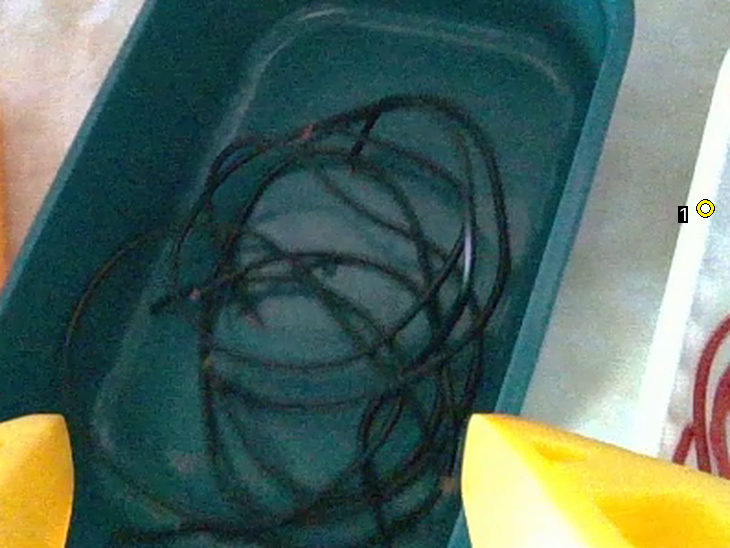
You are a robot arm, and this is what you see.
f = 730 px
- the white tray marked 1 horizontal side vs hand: right
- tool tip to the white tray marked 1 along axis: 8.2 cm
